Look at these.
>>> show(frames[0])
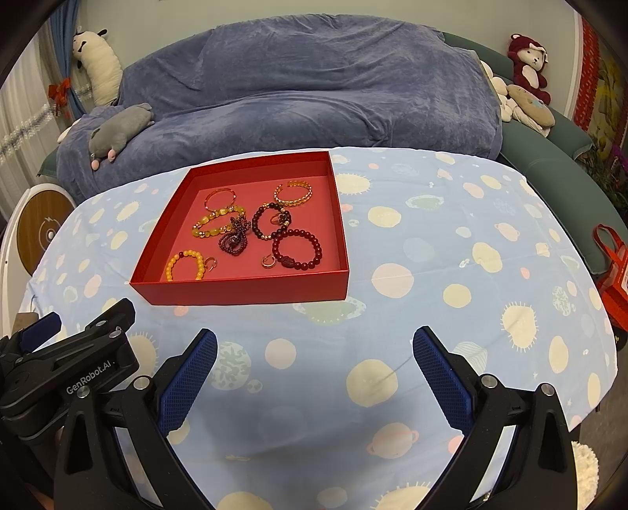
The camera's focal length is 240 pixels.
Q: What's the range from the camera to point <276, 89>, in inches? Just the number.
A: 37.8
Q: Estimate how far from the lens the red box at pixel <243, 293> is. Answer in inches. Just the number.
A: 9.0
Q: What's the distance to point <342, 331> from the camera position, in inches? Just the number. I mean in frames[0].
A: 9.0
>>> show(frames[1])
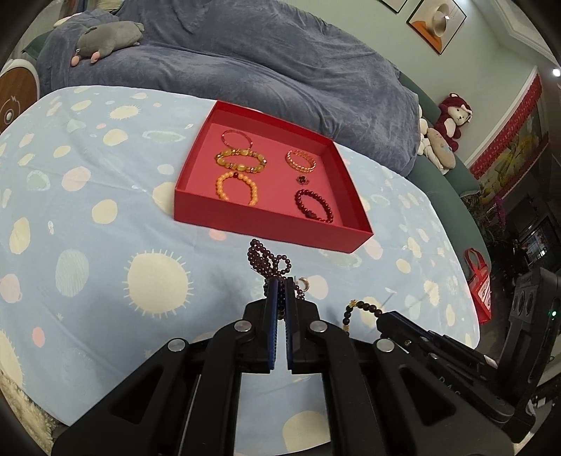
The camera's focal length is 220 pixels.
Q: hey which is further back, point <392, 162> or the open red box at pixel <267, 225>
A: point <392, 162>
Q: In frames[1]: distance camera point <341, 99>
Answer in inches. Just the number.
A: 42.2
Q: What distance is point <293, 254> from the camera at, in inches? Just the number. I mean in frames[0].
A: 11.4
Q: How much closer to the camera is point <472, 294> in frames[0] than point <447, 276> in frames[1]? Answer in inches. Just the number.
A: 6.4
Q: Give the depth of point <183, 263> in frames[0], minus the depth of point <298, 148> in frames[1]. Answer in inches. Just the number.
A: -5.0
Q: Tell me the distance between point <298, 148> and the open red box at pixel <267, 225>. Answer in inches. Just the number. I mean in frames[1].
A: 9.9
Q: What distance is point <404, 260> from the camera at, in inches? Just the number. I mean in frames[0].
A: 10.9
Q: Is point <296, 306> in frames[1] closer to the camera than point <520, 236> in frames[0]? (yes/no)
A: yes
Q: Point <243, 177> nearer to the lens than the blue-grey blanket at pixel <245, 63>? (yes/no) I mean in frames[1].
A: yes
